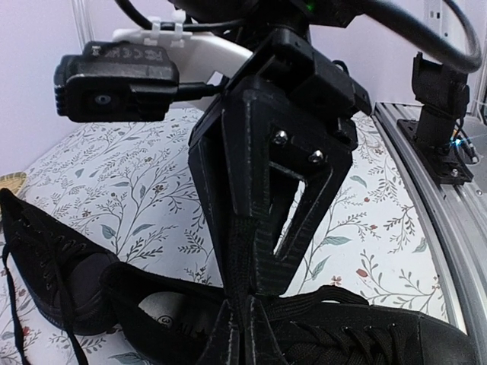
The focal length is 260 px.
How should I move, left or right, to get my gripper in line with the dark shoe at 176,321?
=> left
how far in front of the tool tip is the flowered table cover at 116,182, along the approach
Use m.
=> 0.256 m
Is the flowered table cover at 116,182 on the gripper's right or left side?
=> left
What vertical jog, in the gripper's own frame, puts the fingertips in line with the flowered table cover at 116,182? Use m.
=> down: 0.070 m
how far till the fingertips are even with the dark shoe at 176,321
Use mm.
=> 40 mm
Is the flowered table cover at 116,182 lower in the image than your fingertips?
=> no
